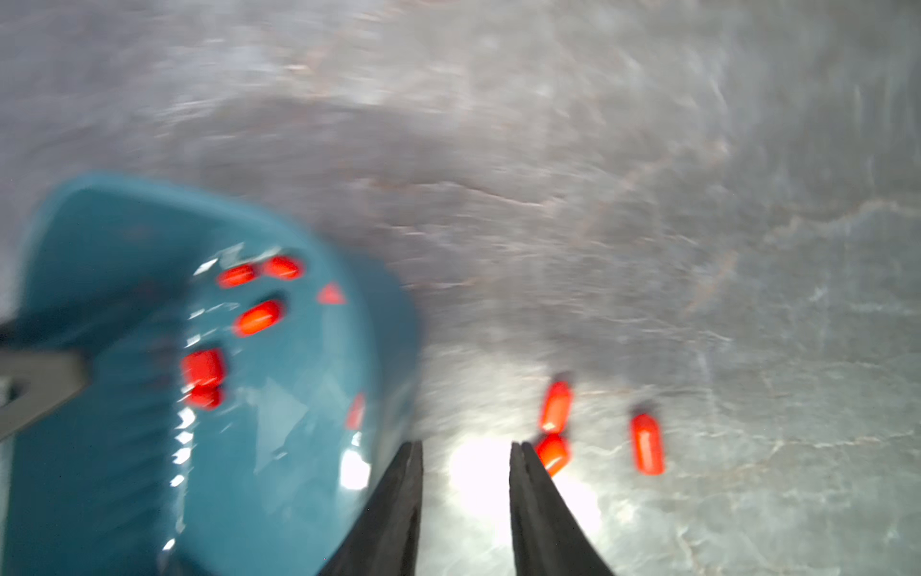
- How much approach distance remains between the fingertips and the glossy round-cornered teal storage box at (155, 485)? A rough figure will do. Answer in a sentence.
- The along-axis distance from the fingertips to the glossy round-cornered teal storage box at (155, 485) works out to 0.05 meters.
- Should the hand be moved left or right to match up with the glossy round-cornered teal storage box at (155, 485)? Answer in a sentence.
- The glossy round-cornered teal storage box at (155, 485) is positioned to the gripper's left.
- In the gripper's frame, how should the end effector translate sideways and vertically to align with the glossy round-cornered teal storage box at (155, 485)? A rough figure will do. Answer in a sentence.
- The sideways and vertical offset from the gripper's axis to the glossy round-cornered teal storage box at (155, 485) is 0.18 meters to the left and 0.09 meters down.
